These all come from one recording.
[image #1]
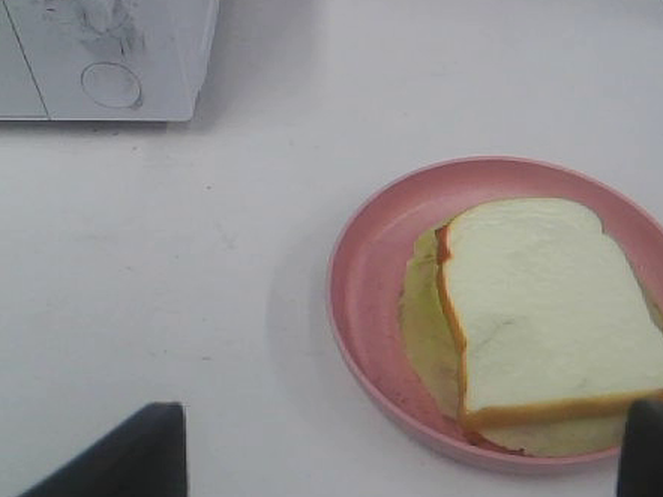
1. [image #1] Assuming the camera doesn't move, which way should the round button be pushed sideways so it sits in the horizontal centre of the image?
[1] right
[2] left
1
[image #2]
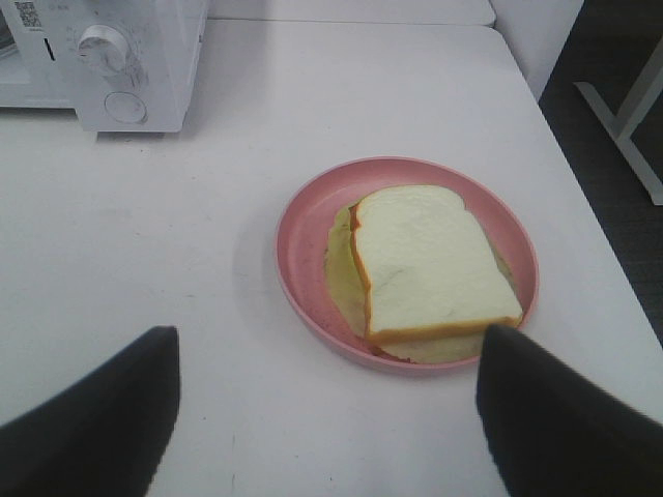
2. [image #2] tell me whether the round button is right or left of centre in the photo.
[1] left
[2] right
1
